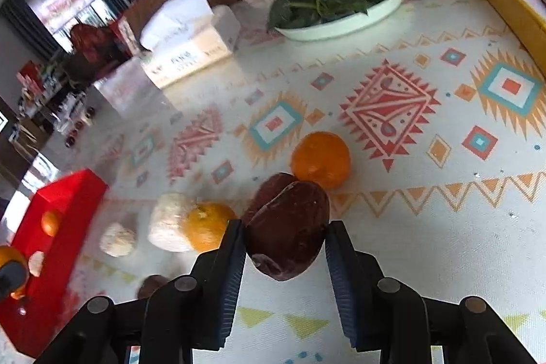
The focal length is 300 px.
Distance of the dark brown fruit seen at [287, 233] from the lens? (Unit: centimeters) Approx. 11.1 cm
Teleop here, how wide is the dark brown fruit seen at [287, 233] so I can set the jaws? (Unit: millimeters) Approx. 30 mm
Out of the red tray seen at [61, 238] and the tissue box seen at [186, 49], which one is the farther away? The tissue box
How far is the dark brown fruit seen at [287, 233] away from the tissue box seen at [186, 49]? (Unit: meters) Approx. 0.345 m
